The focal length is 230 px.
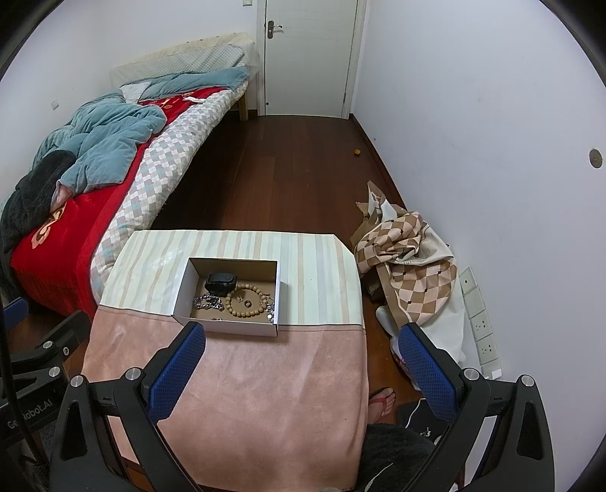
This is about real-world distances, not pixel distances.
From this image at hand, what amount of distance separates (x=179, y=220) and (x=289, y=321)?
989mm

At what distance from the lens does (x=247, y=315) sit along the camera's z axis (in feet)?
1.336

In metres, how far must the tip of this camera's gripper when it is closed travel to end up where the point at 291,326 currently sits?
0.292

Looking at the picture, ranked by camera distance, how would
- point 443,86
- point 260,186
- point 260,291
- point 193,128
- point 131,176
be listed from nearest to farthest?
1. point 260,291
2. point 131,176
3. point 443,86
4. point 193,128
5. point 260,186

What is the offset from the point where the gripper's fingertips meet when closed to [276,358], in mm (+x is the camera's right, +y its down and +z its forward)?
(-44, 136, 242)

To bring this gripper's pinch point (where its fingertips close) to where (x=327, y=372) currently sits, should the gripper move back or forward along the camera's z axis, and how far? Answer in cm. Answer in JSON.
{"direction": "forward", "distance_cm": 23.1}

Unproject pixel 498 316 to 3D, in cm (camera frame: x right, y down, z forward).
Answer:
(60.8, 18.2, 51.0)

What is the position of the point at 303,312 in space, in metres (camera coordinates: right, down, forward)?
(0.004, 0.101, 0.425)

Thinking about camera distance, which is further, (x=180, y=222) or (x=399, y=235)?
(x=180, y=222)

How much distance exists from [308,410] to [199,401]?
183 millimetres

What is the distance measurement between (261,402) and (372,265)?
21.79 inches

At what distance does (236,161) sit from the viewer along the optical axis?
4.798ft

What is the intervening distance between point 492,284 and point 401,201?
77.3cm

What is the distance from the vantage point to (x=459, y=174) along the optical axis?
69.7 cm

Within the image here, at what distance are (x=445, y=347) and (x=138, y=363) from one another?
83.0 cm

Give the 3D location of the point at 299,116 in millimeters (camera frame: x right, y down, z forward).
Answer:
(-14, -1392, 2016)

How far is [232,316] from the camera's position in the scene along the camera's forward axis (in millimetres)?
409

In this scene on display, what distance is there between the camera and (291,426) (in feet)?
0.991

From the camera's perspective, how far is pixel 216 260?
40.3cm

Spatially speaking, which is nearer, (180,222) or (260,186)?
(180,222)

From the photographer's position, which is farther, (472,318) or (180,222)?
(180,222)

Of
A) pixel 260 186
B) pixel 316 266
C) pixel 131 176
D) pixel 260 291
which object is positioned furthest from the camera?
pixel 260 186

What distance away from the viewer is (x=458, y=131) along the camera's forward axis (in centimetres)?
64.5

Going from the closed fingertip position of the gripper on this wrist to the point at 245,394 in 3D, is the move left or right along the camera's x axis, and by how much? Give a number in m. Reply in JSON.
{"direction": "left", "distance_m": 0.092}

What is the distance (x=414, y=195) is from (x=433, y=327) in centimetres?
68.6

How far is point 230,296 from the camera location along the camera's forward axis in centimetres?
42.6

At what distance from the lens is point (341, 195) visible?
51.35 inches
